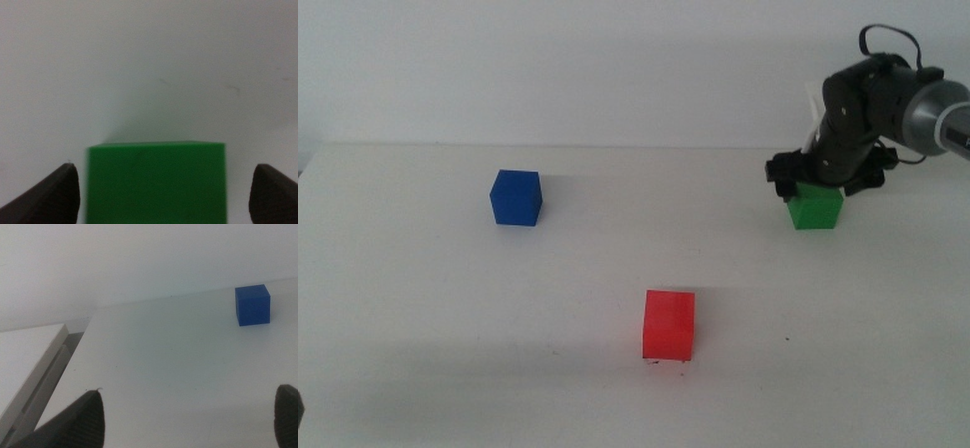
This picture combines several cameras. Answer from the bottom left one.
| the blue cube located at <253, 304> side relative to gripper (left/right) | right |
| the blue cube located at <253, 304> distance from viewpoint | 44.6 centimetres |
